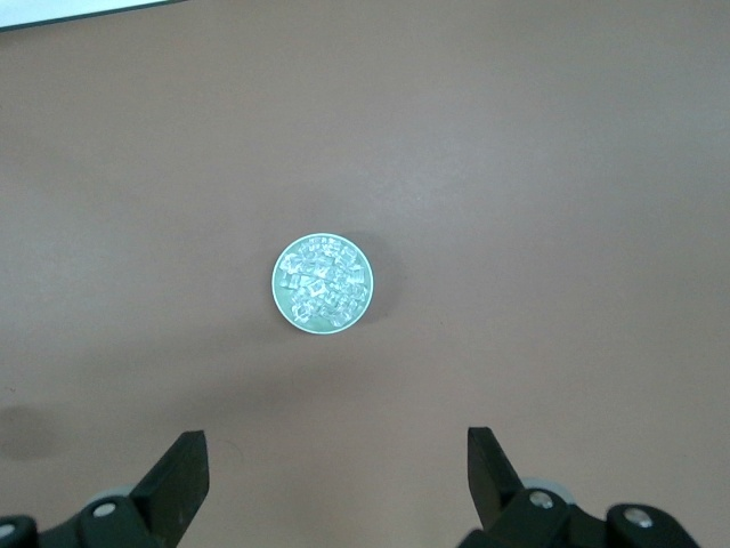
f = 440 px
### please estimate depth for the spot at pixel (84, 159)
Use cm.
61.8 cm.

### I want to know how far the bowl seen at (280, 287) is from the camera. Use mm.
597 mm.

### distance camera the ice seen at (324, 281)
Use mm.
611 mm.

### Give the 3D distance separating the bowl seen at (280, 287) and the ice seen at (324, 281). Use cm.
6.1 cm.

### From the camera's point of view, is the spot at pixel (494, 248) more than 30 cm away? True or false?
True.

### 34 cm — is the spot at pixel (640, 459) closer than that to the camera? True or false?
False.

